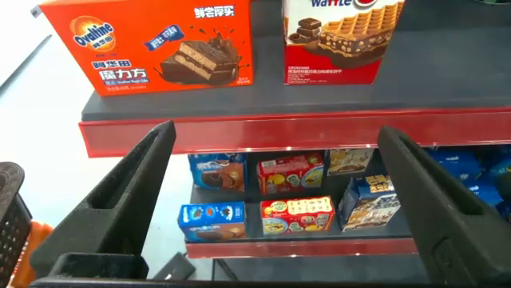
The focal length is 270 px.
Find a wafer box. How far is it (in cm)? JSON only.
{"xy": [338, 30], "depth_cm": 22.7}
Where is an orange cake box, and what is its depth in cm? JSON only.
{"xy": [155, 45], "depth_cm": 23.3}
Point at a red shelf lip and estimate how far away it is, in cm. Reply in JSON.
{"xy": [382, 246], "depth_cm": 53.4}
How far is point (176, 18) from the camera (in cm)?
21.6
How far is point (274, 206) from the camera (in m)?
0.493
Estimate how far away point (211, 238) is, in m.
0.517
